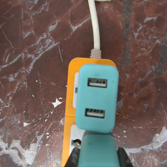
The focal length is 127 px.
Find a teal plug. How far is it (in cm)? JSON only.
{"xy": [98, 164], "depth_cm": 6.9}
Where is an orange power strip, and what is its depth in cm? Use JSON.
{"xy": [69, 69], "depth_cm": 12.9}
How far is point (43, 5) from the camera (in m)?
0.166
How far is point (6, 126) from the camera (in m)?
0.170
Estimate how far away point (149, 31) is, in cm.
15.0
